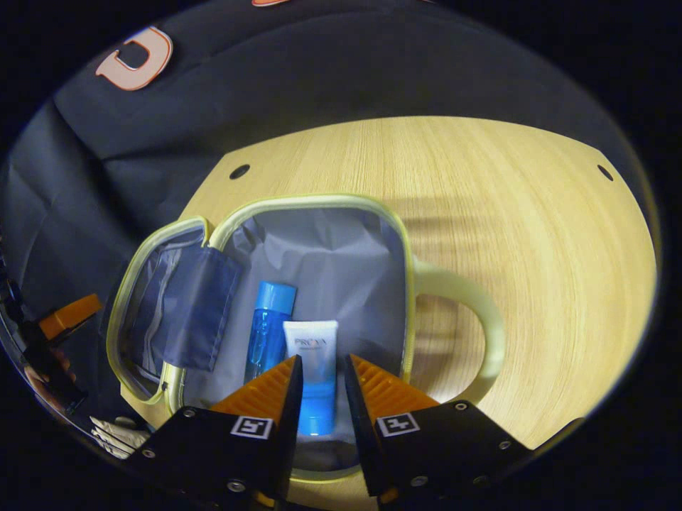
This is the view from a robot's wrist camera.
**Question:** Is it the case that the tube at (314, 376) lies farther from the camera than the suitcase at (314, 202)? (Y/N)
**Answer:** N.

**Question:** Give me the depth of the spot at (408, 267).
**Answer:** 15.2 centimeters.

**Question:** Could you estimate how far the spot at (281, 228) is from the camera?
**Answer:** 24.6 centimeters.

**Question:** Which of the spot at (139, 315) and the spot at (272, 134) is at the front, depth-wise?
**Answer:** The spot at (139, 315).

